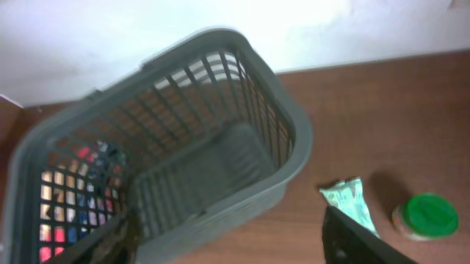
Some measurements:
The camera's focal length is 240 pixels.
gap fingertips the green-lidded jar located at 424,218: 41.8cm
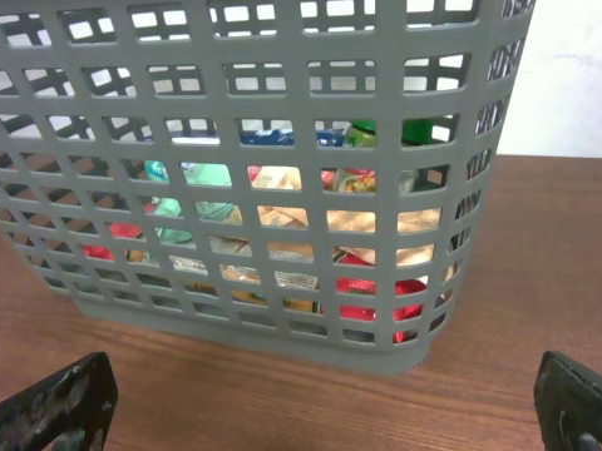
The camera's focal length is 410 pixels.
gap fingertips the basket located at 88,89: 16.6cm
